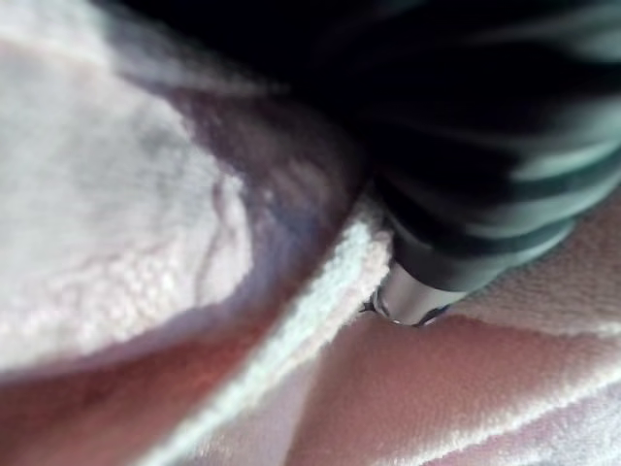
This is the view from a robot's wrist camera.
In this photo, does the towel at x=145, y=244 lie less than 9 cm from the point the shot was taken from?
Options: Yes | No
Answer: Yes
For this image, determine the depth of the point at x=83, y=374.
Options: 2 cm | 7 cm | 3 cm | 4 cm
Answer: 7 cm
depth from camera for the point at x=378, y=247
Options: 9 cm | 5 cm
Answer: 9 cm
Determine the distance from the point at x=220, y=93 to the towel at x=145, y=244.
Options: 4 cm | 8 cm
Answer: 4 cm
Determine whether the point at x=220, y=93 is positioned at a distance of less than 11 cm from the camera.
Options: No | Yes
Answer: Yes
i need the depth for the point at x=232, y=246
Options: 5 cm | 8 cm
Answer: 8 cm
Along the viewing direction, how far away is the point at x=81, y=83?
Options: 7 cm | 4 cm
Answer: 7 cm
